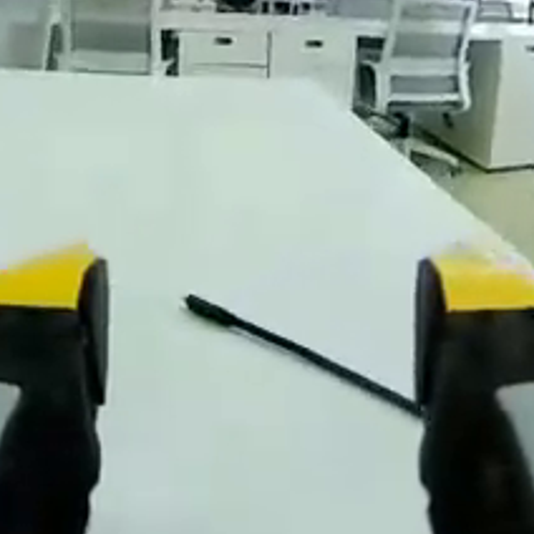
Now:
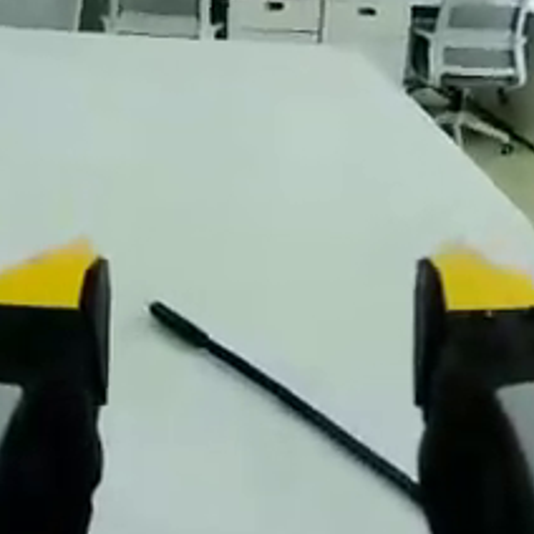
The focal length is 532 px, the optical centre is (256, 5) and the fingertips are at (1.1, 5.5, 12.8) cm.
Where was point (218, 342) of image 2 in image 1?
[247, 321]
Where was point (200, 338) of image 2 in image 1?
[229, 318]
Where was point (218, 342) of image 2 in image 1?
[247, 321]
